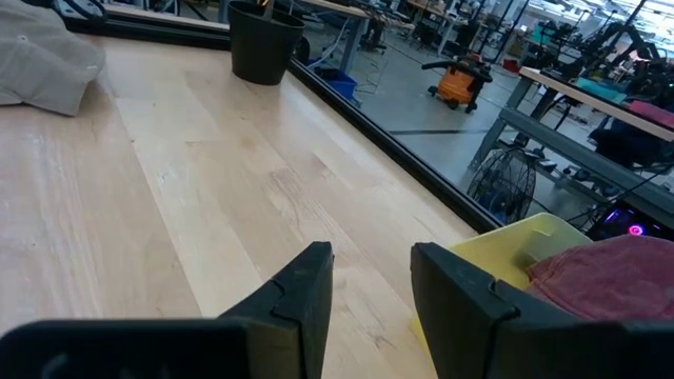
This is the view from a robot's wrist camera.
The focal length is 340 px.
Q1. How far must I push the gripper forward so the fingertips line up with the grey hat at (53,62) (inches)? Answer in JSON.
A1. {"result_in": 9.6}

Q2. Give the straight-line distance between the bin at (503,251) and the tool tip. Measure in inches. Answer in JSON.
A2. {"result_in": 10.2}

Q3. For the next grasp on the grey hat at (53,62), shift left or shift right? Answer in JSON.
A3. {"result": "left"}

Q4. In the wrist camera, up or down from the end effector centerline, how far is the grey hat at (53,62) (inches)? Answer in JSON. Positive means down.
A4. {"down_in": -2.2}

